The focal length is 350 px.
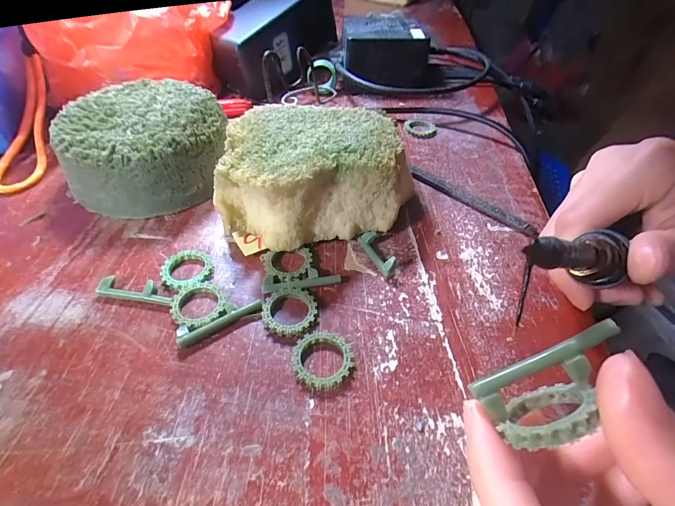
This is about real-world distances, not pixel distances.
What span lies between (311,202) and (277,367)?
0.08m

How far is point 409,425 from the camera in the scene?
0.448 ft

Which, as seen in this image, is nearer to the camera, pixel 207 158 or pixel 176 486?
pixel 176 486

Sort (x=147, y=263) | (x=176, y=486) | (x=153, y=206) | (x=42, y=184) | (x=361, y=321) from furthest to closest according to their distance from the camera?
1. (x=42, y=184)
2. (x=153, y=206)
3. (x=147, y=263)
4. (x=361, y=321)
5. (x=176, y=486)

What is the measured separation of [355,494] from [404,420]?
3.2 centimetres

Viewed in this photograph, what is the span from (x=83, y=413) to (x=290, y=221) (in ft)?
0.39

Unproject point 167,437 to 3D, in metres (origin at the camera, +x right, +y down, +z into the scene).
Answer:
(-0.065, 0.070, 0.133)

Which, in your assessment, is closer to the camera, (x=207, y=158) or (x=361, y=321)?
(x=361, y=321)

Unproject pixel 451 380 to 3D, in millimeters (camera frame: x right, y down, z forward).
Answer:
(49, 55, 149)

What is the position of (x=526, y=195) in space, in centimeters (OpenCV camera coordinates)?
(12.9, -4.0, 23.8)

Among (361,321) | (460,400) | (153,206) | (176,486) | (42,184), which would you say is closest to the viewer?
(176,486)

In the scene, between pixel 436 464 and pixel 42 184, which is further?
pixel 42 184

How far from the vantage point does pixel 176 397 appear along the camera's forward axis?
143mm

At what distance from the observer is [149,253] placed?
0.20m

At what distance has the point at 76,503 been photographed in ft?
0.39

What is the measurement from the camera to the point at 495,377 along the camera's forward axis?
0.10 meters

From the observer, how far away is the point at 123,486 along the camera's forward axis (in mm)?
122

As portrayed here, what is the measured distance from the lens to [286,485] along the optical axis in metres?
0.12

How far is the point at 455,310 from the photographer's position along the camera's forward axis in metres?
0.17

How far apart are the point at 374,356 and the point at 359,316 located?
0.02 metres

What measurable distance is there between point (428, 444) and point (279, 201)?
0.12 metres

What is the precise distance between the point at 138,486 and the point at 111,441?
0.069 feet

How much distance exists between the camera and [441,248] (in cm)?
20.3
